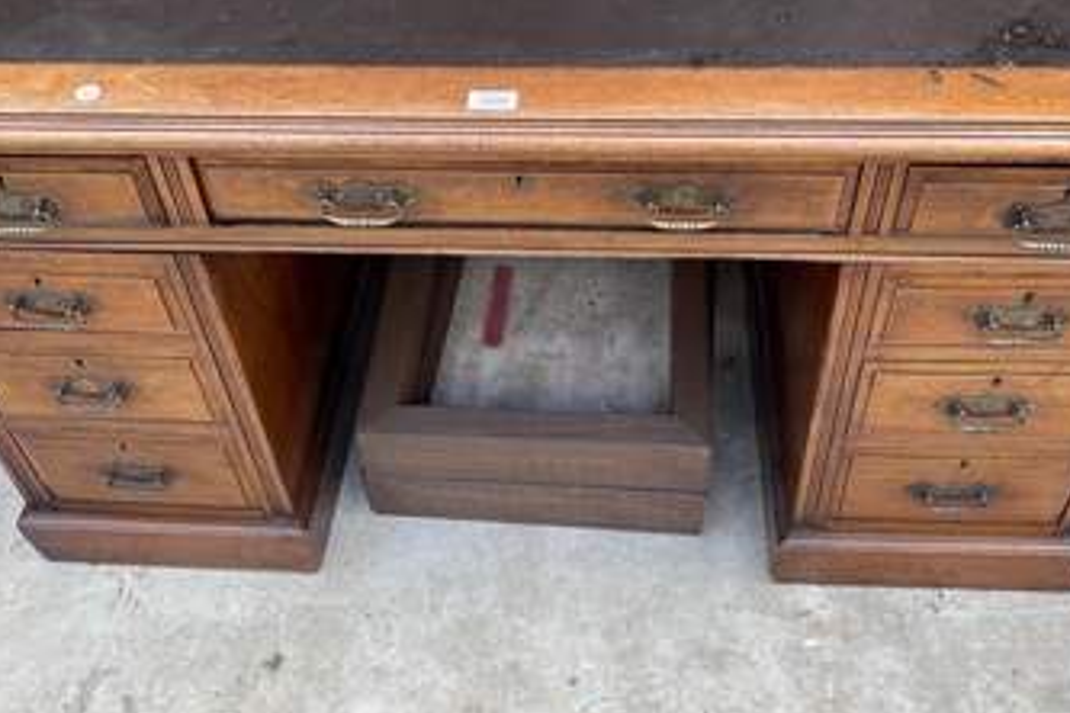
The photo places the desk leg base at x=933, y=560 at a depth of 1.72 metres.
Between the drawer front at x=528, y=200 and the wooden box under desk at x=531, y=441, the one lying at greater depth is the wooden box under desk.
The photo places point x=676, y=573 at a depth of 1.78 metres.
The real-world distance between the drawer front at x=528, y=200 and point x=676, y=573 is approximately 0.58 metres.
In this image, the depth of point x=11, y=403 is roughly 1.64 metres.
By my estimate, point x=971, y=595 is 1.75 metres from the camera.
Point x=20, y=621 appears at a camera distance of 1.78 metres.
